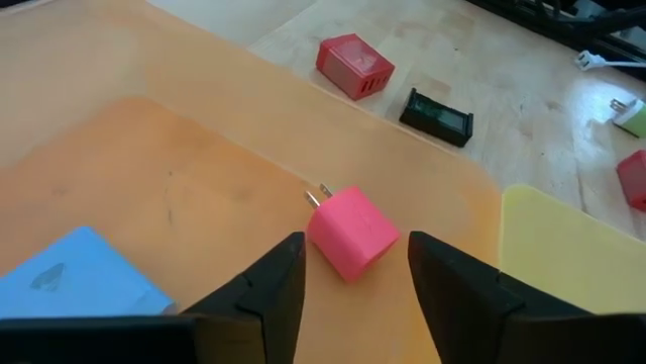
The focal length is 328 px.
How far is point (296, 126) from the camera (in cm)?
21.7
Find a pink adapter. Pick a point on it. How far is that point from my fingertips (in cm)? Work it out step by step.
Where the fingertips would meet: pixel (355, 242), depth ≈ 11.0 cm
Pink adapter: pixel (351, 232), depth ≈ 17.0 cm
Ahead = object depth − fingertip depth = 17.0 − 11.0 = 6.0 cm
Right of the fingertips ≈ 0.3 cm
Down from the fingertips ≈ 0.5 cm
Straight-line distance = √(ahead² + right² + down²) = √(6.0² + 0.3² + 0.5²) = 6.0 cm
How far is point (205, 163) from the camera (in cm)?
21.4
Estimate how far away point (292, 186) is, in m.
0.220
